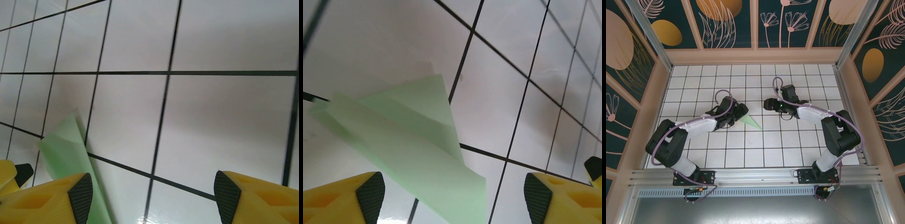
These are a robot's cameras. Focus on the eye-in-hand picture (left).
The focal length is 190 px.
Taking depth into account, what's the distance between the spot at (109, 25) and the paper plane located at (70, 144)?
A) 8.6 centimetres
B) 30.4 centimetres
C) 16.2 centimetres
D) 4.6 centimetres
C
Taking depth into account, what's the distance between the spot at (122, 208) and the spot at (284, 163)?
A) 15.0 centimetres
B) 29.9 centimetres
A
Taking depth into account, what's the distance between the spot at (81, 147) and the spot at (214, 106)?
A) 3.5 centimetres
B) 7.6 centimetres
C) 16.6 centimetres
C
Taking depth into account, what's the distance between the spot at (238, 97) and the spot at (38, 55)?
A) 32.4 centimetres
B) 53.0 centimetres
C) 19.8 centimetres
A
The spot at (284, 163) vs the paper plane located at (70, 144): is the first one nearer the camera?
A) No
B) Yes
B
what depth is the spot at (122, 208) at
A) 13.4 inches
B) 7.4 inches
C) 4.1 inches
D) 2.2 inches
B
